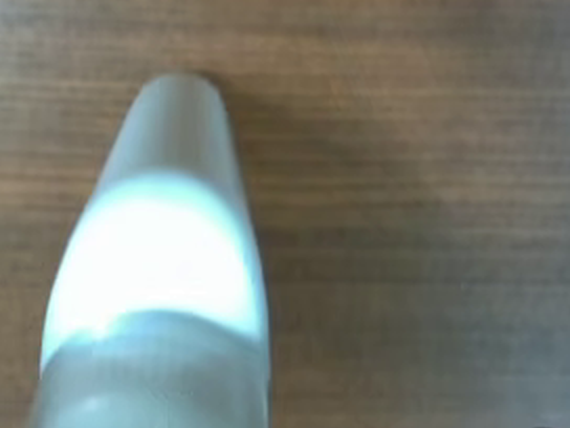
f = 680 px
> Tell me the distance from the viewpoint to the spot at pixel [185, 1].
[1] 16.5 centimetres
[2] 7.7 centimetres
[1] 16.5 centimetres
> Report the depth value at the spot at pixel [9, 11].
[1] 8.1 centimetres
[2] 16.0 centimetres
[2] 16.0 centimetres
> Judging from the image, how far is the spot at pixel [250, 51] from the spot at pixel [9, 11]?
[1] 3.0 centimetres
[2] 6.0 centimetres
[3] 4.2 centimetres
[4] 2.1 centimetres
[2] 6.0 centimetres
